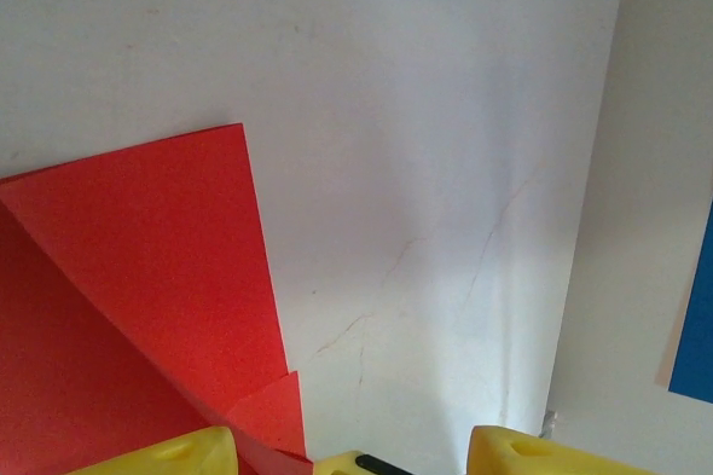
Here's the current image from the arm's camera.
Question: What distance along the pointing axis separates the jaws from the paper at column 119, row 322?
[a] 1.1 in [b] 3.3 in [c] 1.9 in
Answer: c

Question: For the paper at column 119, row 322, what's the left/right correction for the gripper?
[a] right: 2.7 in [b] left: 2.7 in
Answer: b

